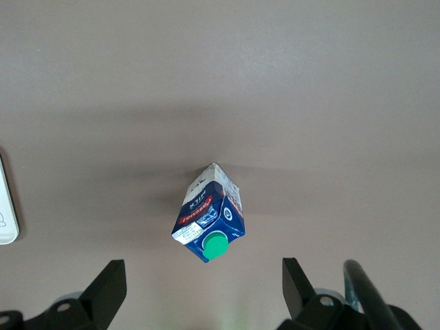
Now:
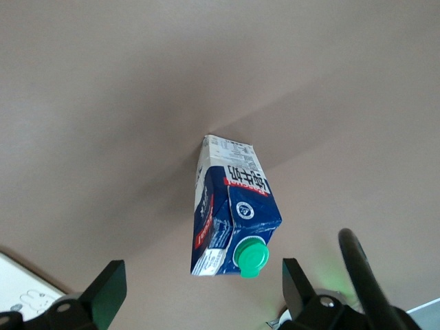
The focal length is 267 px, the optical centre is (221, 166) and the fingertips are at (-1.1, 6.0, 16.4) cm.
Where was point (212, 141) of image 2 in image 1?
[217, 168]
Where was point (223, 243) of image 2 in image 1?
[205, 224]
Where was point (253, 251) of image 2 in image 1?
[219, 241]
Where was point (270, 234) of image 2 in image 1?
[233, 238]
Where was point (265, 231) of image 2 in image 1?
[231, 234]
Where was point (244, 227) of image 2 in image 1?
[224, 222]
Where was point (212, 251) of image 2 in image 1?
[196, 226]
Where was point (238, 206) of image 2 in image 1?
[225, 209]
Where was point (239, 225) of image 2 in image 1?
[222, 219]
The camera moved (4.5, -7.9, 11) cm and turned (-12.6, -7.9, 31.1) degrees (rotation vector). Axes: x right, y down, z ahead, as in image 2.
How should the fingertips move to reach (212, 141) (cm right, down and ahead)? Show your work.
Match in image 1: (217, 168)
Lens distortion: small
Corrected for the turn = (217, 168) rotated by (12.6, 7.9, -31.1) degrees = (238, 103)
Disparity in y = 103 - 141 = -38 px
Pixels from centre = 103 - 166 = -63 px
Depth = (focal length × move down - pixels from centre × move ahead) / disparity = (267 × (-7.9) - (-63) × 11) / (-38) = (-2109.3 - (-693)) / (-38) = -1416.3 / (-38) = 37.3 cm
Right of the camera = (x - centre x) × depth / focal length = (212 - 221) × 37.3 / 267 = -1.3 cm
Down from the camera = (y - centre y) × depth / focal length = (141 - 166) × 37.3 / 267 = -3.5 cm
From the fingertips = (right, down, depth) - fingertips = (-1.3, -3.5, 37.3) - (-1.1, 6.0, 16.4) = (-0.2, -9.5, 20.9) cm
Would the fingertips close on that exact spot? no
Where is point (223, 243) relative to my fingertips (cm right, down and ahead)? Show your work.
Match in image 1: (205, 224)
Lens distortion: small
Corrected for the turn = (205, 224) rotated by (12.6, 7.9, -31.1) degrees = (257, 157)
Disparity in y = 157 - 243 = -86 px
Pixels from centre = 157 - 166 = -9 px
Depth = (focal length × move down - pixels from centre × move ahead) / disparity = (267 × (-7.9) - (-9) × 11) / (-86) = (-2109.3 - (-99)) / (-86) = -2010.3 / (-86) = 23.4 cm
Right of the camera = (x - centre x) × depth / focal length = (223 - 221) × 23.4 / 267 = 0.2 cm
Down from the camera = (y - centre y) × depth / focal length = (243 - 166) × 23.4 / 267 = 6.7 cm
From the fingertips = (right, down, depth) - fingertips = (0.2, 6.7, 23.4) - (-1.1, 6.0, 16.4) = (1.3, 0.7, 7.0) cm
Would the fingertips close on that exact spot? no
